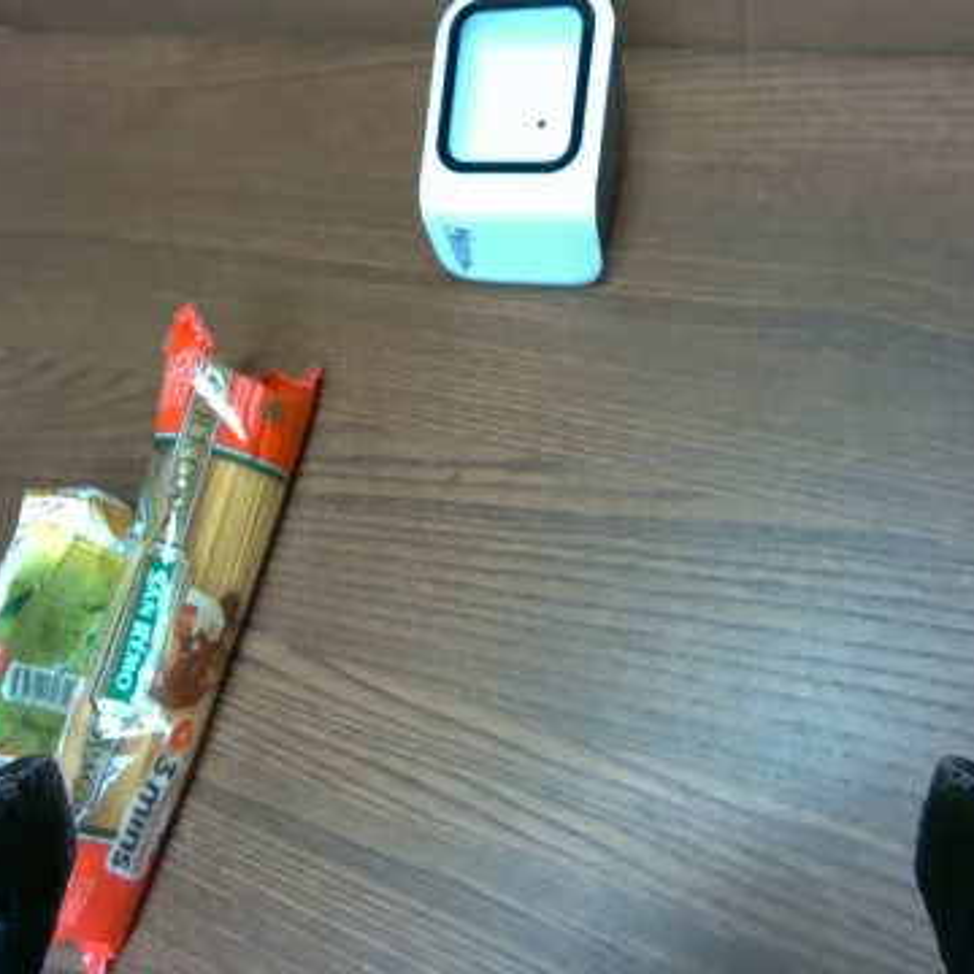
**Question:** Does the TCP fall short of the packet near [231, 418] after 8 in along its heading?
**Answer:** Yes.

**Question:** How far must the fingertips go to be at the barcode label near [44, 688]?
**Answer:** Approximately 15.4 in.

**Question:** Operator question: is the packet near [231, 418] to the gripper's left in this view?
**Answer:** Yes.

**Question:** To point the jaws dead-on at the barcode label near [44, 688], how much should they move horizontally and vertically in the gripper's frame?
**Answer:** 8.5 in to the left, 7.6 in down.

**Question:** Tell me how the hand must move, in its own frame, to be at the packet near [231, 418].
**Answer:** 5.0 in to the left, 3.0 in down, 12.9 in forward.

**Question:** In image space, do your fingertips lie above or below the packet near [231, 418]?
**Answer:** Below.

